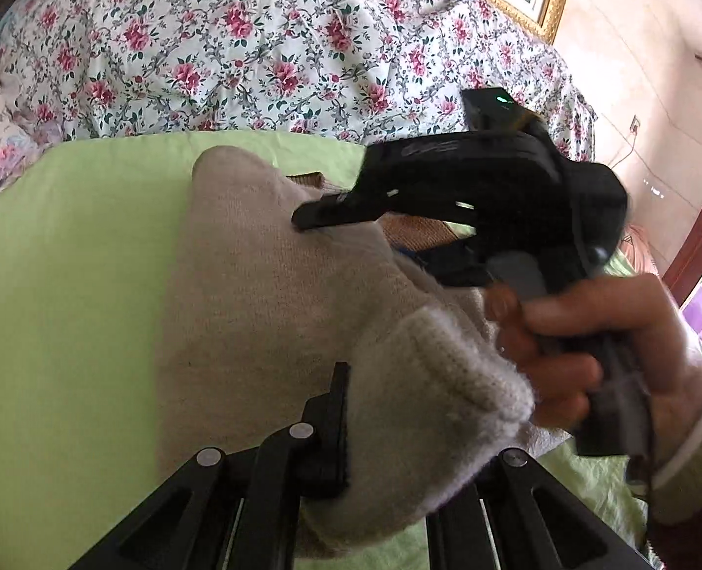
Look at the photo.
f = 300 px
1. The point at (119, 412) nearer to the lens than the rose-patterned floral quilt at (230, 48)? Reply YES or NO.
YES
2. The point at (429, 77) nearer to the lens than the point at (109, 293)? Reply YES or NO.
NO
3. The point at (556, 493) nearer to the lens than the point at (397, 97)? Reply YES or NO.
YES
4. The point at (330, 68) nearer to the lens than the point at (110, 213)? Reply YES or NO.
NO
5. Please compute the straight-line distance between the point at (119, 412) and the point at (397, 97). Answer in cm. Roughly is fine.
~53 cm
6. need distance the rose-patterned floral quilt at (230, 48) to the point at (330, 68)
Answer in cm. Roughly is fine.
~16 cm
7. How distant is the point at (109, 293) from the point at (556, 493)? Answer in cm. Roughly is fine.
~28 cm
